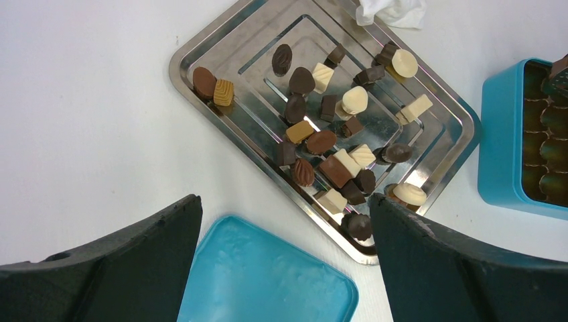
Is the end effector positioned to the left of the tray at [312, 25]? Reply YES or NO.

YES

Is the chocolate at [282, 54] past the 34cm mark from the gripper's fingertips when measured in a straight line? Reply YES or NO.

NO

